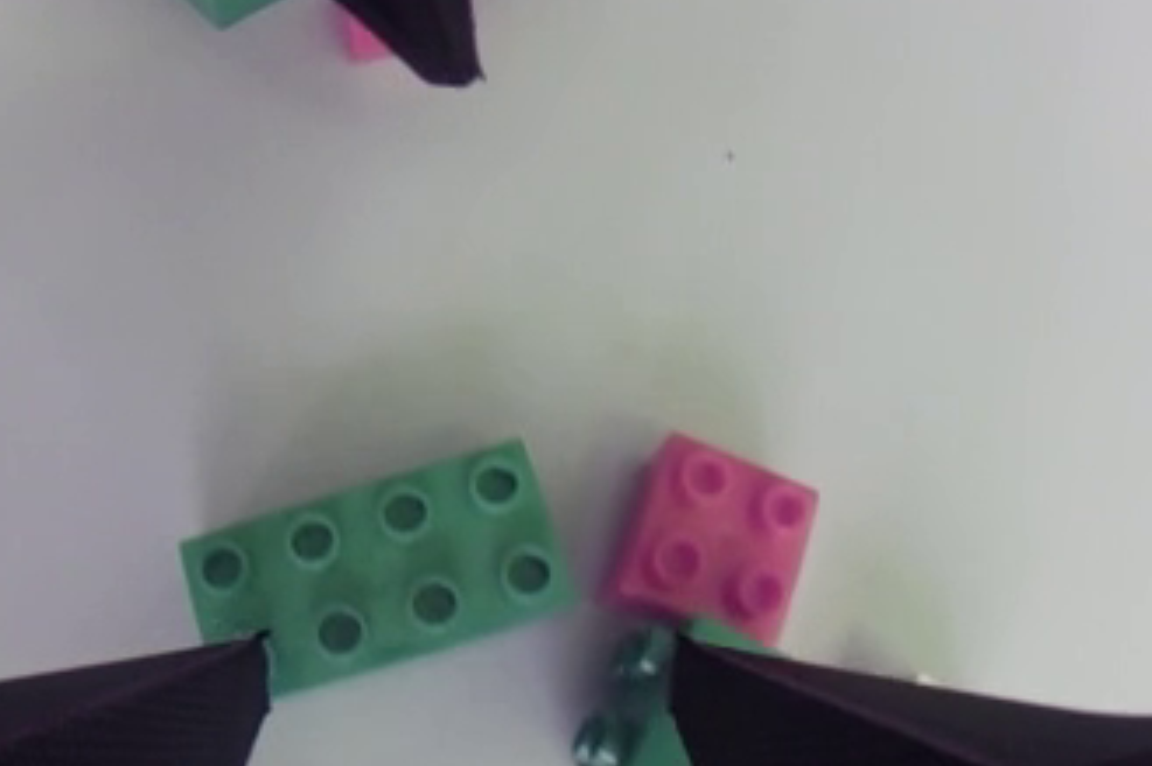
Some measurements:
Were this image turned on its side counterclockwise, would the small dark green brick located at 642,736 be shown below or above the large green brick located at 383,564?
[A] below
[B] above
B
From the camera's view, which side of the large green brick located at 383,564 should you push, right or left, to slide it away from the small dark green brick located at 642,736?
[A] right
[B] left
A
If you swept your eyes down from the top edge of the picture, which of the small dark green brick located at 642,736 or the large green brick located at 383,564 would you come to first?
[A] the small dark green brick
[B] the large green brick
B
